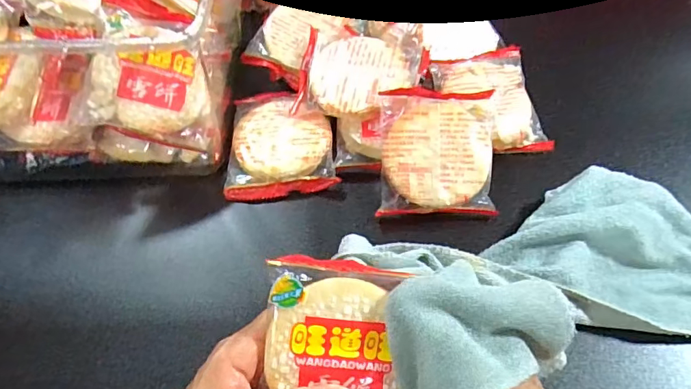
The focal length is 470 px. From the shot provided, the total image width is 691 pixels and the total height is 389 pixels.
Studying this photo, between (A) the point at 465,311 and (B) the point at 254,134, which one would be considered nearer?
(A) the point at 465,311

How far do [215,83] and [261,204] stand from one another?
101 mm

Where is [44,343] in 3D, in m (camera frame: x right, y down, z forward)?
(-0.201, 0.100, 0.318)

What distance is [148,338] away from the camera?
1.077 feet

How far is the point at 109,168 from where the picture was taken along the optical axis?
38.1cm

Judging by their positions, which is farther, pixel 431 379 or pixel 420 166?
pixel 420 166

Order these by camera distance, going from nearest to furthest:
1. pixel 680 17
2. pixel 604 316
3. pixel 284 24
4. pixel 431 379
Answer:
1. pixel 431 379
2. pixel 604 316
3. pixel 284 24
4. pixel 680 17

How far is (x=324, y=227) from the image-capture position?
368 millimetres

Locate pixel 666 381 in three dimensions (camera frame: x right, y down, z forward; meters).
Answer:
(0.197, 0.115, 0.292)

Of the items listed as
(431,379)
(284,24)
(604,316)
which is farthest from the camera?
(284,24)

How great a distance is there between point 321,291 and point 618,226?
0.211 metres

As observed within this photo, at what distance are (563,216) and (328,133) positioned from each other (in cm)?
18.3

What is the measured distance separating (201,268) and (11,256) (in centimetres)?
13.9

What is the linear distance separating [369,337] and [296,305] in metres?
0.040

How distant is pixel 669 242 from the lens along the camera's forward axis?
327 millimetres

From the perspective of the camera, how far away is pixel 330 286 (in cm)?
23.6

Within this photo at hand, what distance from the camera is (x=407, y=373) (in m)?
0.230

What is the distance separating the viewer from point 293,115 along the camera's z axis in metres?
0.388

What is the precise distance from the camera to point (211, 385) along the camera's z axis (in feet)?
0.762

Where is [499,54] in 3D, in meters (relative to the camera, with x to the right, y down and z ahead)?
(0.136, -0.124, 0.420)

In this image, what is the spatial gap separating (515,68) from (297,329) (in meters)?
0.298

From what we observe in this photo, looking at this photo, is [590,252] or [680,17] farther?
[680,17]

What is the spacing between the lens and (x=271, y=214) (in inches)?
14.45
